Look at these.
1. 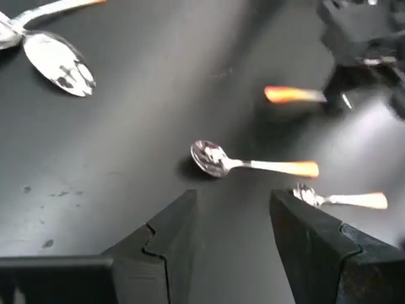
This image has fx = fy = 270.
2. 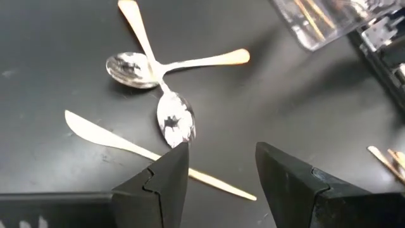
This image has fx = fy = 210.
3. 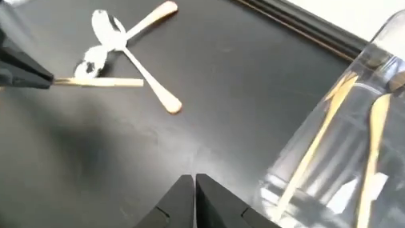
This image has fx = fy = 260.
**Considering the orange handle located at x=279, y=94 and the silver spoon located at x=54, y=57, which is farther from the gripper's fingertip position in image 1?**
The orange handle

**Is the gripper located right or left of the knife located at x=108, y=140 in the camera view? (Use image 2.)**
Right

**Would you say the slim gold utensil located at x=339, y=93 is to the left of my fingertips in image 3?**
No

